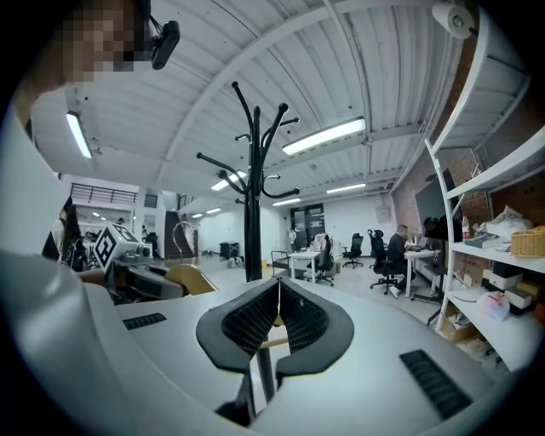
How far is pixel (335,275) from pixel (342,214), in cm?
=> 259.9 cm
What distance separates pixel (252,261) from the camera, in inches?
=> 13.3 in
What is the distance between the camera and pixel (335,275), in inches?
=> 127.6 in
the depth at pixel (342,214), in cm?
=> 486.2 cm
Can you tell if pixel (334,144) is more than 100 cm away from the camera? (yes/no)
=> yes
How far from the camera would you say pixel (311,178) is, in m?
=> 3.845 m
